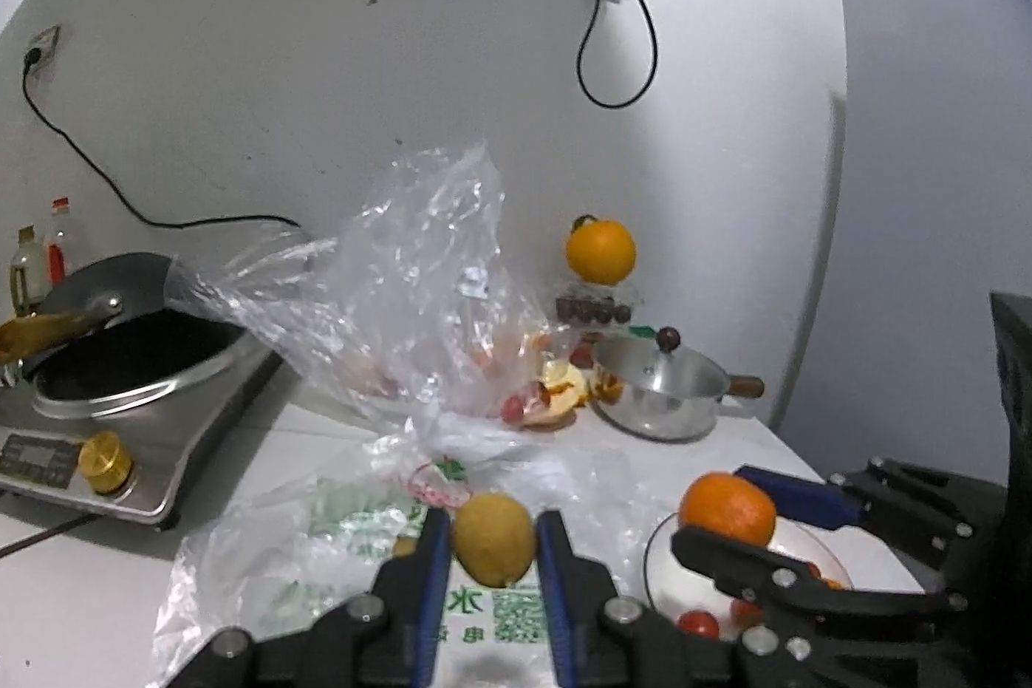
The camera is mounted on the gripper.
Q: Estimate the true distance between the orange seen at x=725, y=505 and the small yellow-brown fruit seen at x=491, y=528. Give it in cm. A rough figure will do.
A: Somewhere around 9 cm.
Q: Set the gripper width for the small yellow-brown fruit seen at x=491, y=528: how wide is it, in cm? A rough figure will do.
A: roughly 2 cm
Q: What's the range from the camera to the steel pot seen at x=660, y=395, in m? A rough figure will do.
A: 0.43 m from the camera.
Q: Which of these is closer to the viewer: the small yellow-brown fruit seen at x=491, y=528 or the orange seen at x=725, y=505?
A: The closer one is the small yellow-brown fruit.
